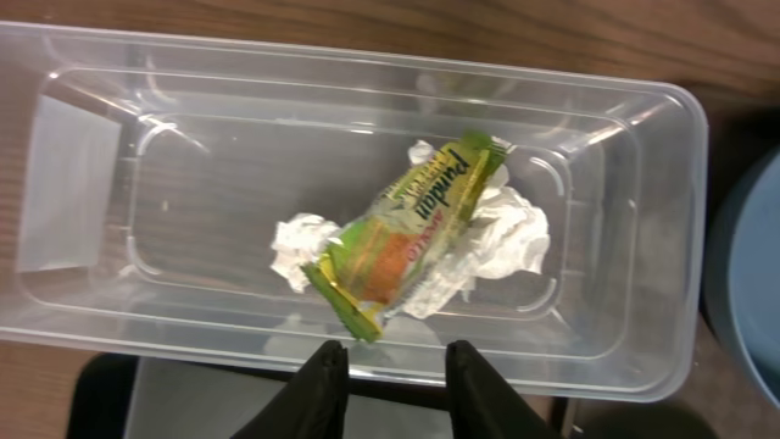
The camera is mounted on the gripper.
<question>would 5.2 in of forward travel leave the gripper short of the light blue cup
Yes or no?</question>
<answer>no</answer>
<question>Which direction, left or right, aligns the end effector with the light blue cup?</question>
<answer>right</answer>
